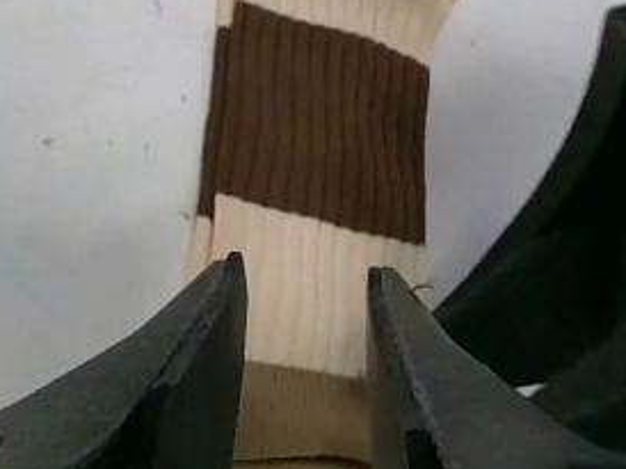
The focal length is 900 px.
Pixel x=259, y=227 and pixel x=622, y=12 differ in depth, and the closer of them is pixel x=622, y=12.
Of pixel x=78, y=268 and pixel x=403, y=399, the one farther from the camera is pixel x=78, y=268.
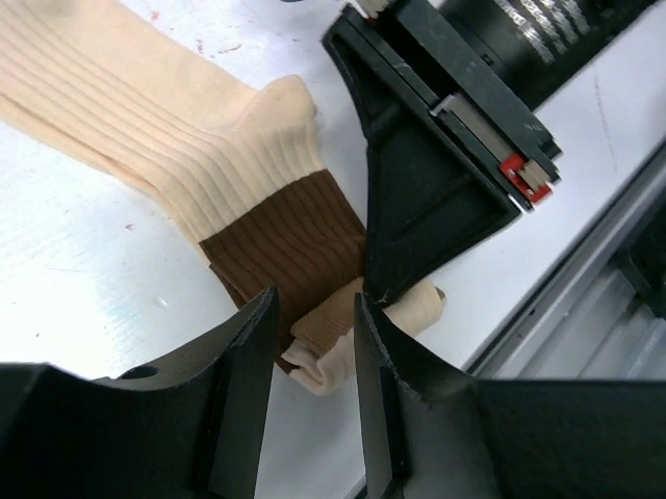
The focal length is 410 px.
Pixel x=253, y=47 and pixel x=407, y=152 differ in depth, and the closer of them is pixel x=407, y=152.
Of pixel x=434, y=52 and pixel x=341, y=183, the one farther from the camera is pixel x=341, y=183.
